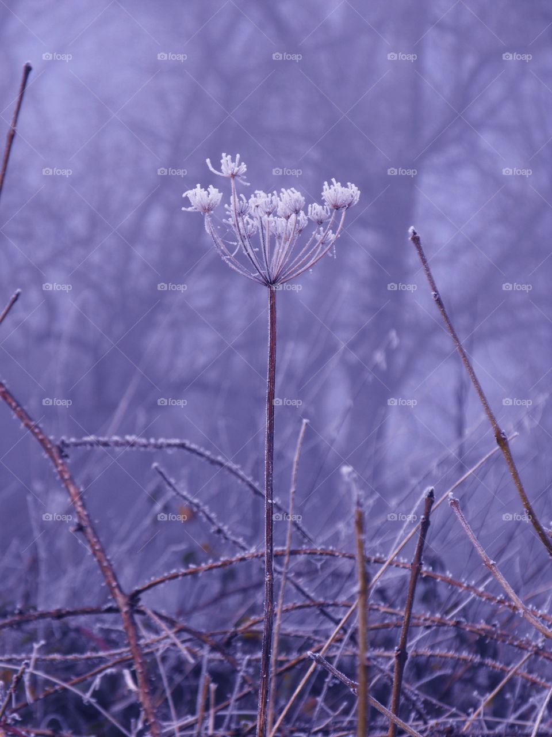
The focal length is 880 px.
What's the depth of the bare twig at (179, 446) in this frame (cm)? No need to be exact. Don't use digits.
Answer:
fifty centimetres
How far would I have to move to get from the bare twig at (179, 446) to the surface at (293, 218) in a straight line (cm)? No need to be exact. Don't use digits.
Answer:
seventeen centimetres
How far does the surface at (293, 218) lie from the point of view of this shot (cm)? No need to be exact. Don't use digits.
Answer:
thirty-seven centimetres
Please report the distance between the lens and the surface at (323, 585). Give it in cm. No need to be exact. Don't use digits.
Answer:
sixty-six centimetres
